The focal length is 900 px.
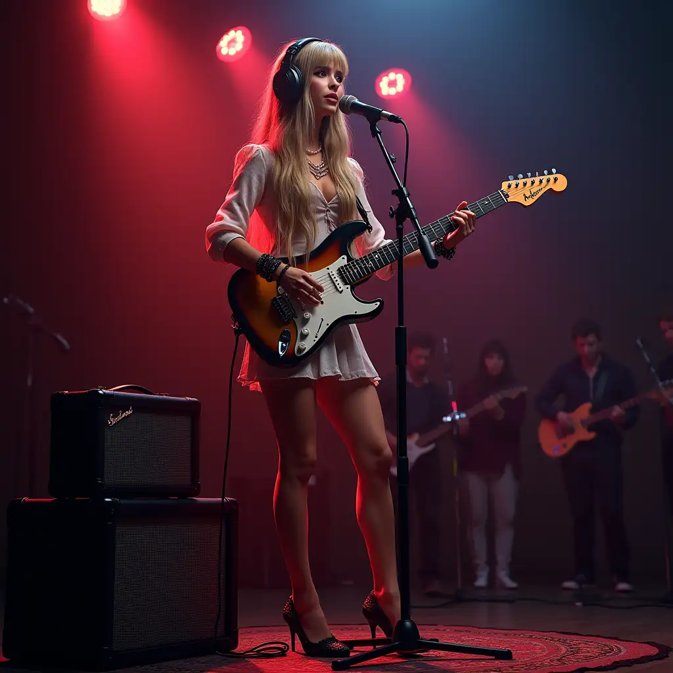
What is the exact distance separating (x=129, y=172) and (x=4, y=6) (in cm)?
123

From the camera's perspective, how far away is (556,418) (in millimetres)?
5301

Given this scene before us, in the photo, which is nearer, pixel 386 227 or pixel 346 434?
pixel 346 434

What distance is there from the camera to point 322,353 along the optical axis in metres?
2.55

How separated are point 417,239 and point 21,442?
13.3 ft

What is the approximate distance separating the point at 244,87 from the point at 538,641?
14.2 feet

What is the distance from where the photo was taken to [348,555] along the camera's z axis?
20.1ft

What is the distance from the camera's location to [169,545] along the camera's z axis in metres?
2.52

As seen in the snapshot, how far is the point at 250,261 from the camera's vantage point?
252cm

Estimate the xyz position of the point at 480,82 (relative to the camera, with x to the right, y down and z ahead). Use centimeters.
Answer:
(100, -176, 619)

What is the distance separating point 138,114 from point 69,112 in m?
0.43

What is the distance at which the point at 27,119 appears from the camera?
5660mm

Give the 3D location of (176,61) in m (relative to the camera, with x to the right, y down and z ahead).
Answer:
(-1.05, -1.81, 5.89)

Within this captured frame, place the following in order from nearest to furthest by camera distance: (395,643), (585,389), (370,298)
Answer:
(395,643), (585,389), (370,298)

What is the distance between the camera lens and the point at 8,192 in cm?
570

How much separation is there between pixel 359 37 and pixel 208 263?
1.87m

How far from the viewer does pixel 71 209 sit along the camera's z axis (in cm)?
588

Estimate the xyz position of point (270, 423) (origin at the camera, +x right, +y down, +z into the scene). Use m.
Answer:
(-0.46, 0.60, 6.20)

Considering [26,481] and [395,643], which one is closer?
[395,643]

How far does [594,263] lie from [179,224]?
2877 mm

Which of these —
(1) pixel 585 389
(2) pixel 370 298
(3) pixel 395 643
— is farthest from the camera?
(2) pixel 370 298

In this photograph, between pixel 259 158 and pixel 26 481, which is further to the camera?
pixel 26 481

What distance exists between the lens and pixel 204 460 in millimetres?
6148
